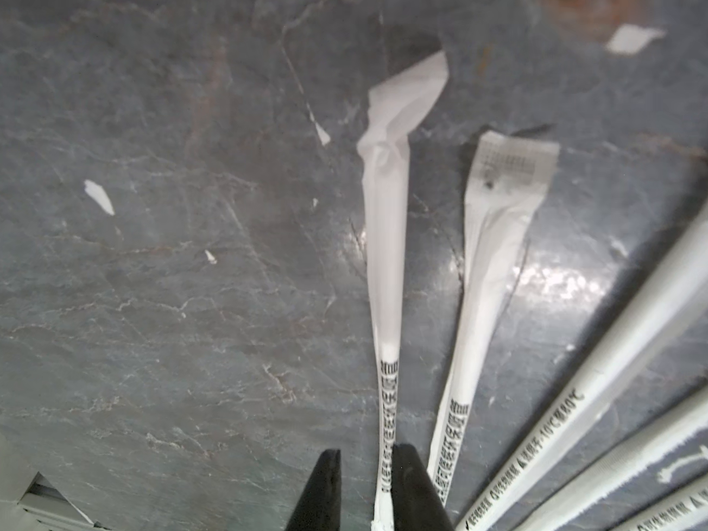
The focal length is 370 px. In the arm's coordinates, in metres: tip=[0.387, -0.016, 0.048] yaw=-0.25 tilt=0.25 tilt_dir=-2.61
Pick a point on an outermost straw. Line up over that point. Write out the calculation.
Outermost straw: at (387, 303)
Spot straight below the gripper: (382, 376)
Error right in the picture: about 0.001 m
Error up in the picture: about 0.029 m
Picture right, in the arm's axes = (cos(yaw), sin(yaw)) = (cos(-0.25), sin(-0.25)) = (0.969, -0.247)
Picture up, in the arm's axes = (-sin(yaw), cos(yaw)) = (0.247, 0.969)
Move = error right * picture right + error up * picture up = 0.001 * (0.969, -0.247) + 0.029 * (0.247, 0.969) = (0.008, 0.028) m
Target = tip + move = (0.387, -0.016) + (0.008, 0.028) = (0.395, 0.012) m
Distance to move = sqrt(0.008^2 + 0.028^2) = 0.029 m
Lined up to begin with (within 0.02 m)? 0.029 >= 0.02, so no
